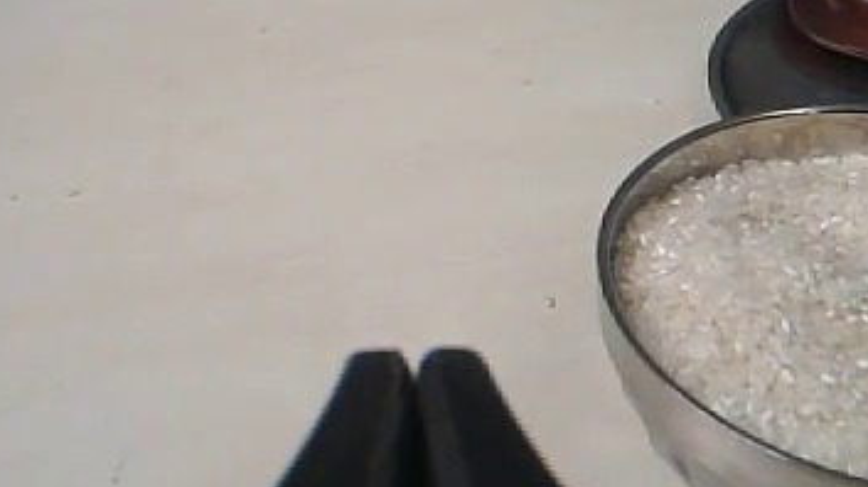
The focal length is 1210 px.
The forward offset of the dark wooden spoon from the gripper's fingertips along the gripper's pointing direction is 37.9 cm.
The horizontal offset in the image from the tool tip to the dark wooden spoon is 17.7 cm to the right.
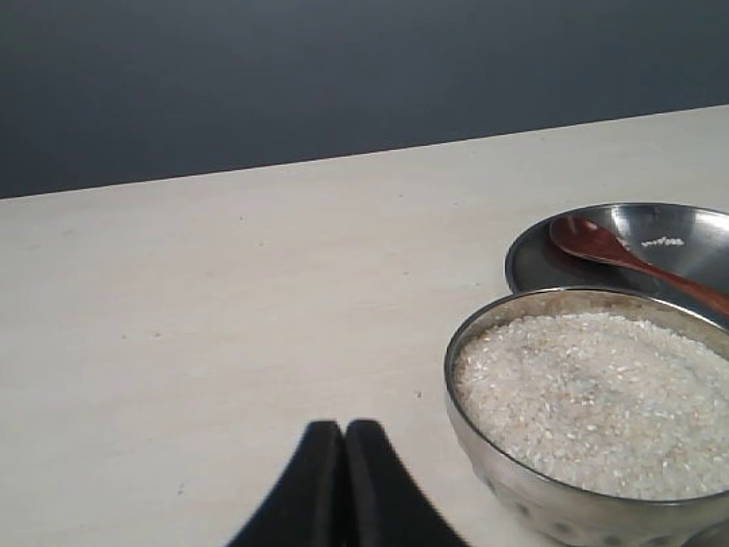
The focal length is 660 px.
The forward offset of the dark wooden spoon from the gripper's fingertips along the gripper's pointing direction is 37.8 cm.
The horizontal offset in the image from the tool tip to the silver bowl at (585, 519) is 9.0 cm to the right.
